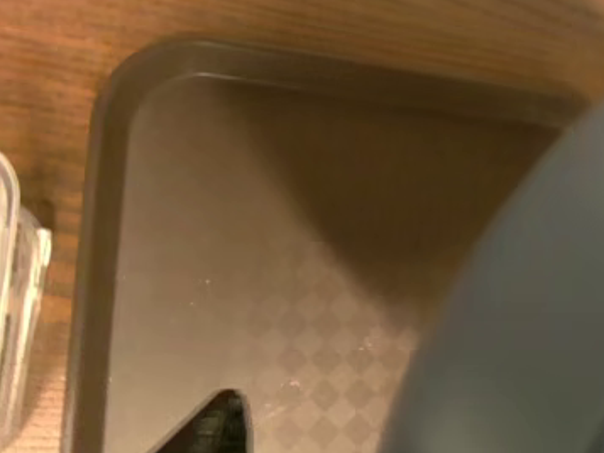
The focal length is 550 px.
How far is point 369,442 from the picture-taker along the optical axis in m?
0.274

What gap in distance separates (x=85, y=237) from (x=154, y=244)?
1.16 inches

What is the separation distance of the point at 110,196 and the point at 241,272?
0.225 ft

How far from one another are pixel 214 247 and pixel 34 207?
0.080 metres

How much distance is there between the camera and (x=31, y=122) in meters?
0.260

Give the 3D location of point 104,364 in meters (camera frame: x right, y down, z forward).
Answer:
(-0.087, 0.061, 0.254)

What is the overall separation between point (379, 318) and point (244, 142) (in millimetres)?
113

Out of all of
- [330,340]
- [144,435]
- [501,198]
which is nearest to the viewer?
[144,435]

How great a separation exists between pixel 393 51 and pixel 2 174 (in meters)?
0.210

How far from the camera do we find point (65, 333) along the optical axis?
0.253m

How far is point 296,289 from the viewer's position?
10.82 inches

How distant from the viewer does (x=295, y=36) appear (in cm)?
29.1

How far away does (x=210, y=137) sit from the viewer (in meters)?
0.275

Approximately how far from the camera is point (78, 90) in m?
0.266

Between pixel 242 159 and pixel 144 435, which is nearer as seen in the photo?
pixel 144 435

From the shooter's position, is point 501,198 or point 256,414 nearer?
point 256,414

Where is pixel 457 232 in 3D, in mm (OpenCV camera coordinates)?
(86, 3, 296)

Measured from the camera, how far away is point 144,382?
0.257 m

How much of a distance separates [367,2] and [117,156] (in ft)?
0.516

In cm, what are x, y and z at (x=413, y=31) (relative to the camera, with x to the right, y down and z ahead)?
(6.4, -11.1, 30.6)

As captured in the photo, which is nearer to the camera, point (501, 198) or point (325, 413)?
point (325, 413)

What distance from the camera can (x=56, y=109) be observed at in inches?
10.35

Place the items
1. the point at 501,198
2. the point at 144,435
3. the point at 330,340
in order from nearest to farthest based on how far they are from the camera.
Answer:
the point at 144,435 < the point at 330,340 < the point at 501,198
